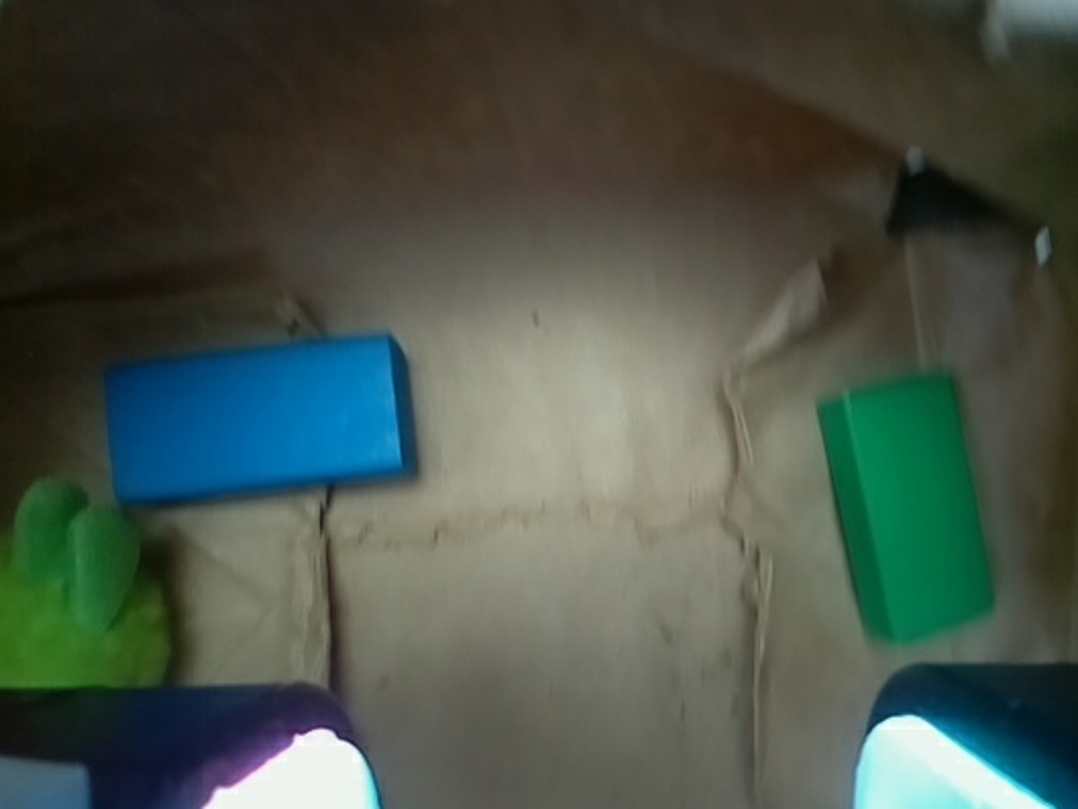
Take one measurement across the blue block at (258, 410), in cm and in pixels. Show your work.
True size: about 3.2 cm
Edge pixels: (252, 349), (267, 493)
Size in the image = sqrt((267 - 252)^2 + (493 - 349)^2) = 145 px
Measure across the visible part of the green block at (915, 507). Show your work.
True size: about 3.7 cm
Edge pixels: (841, 521), (977, 496)
Size in the image = sqrt((977 - 841)^2 + (521 - 496)^2) = 138 px
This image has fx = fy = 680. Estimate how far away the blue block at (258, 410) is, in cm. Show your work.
Distance = focal length * true size / size in the image = 680 * 3.2 / 145 = 15.0 cm
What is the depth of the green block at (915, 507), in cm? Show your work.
Distance = focal length * true size / size in the image = 680 * 3.7 / 138 = 18.2 cm
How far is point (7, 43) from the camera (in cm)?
15.1
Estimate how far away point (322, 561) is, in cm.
15.9
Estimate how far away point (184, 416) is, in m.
0.144
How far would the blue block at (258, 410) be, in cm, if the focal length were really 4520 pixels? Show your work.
Distance = focal length * true size / size in the image = 4520 * 3.2 / 145 = 99.8 cm
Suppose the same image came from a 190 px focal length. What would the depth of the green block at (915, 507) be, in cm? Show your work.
Distance = focal length * true size / size in the image = 190 * 3.7 / 138 = 5.1 cm
